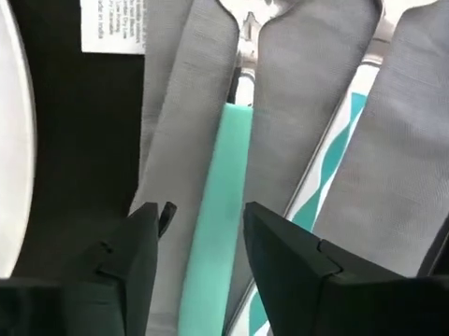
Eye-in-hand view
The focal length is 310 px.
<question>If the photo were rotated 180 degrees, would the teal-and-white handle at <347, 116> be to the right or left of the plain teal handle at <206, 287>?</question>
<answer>left</answer>
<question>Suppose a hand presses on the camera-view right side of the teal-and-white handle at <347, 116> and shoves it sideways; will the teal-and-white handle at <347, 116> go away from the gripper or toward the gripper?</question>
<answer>toward the gripper</answer>
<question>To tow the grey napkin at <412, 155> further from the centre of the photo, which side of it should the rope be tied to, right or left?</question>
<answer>right</answer>
